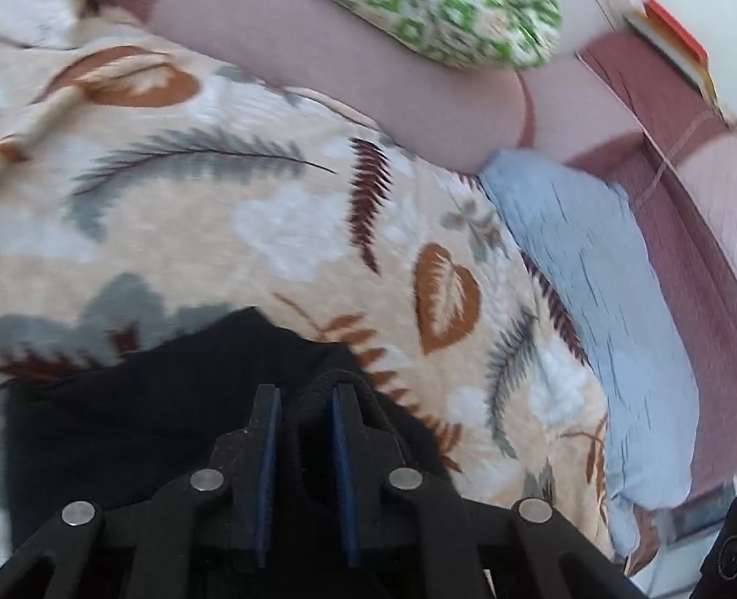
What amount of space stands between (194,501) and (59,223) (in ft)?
0.64

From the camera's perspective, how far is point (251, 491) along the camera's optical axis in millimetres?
74

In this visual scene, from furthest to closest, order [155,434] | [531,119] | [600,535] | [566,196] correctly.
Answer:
[531,119] → [566,196] → [600,535] → [155,434]

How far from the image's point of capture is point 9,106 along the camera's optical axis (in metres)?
0.18

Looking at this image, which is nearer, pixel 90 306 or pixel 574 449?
pixel 90 306

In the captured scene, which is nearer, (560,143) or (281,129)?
(281,129)

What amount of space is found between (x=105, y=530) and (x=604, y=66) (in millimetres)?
1149

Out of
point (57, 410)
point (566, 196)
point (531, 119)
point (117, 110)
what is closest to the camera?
point (57, 410)

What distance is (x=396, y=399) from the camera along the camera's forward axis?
30.1 cm

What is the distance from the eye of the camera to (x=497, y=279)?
1.724 feet

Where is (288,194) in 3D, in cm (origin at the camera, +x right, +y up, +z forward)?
(-6.5, 8.6, 33.7)

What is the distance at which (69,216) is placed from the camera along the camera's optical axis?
190 mm

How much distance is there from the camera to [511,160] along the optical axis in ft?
2.15

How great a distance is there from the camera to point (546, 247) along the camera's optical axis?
585 millimetres

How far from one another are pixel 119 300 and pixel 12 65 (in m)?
0.22

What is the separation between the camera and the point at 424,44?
0.46m

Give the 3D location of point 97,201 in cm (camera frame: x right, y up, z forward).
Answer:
(-15.8, 5.8, 20.8)

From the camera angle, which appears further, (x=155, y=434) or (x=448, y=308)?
(x=448, y=308)

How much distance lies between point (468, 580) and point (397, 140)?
605 millimetres

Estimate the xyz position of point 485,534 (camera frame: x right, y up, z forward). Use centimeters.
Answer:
(2.3, -4.3, 6.8)

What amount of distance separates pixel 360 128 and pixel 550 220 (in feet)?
1.04

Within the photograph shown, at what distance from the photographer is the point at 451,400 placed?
0.34m

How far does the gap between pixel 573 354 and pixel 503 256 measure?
6.39 inches
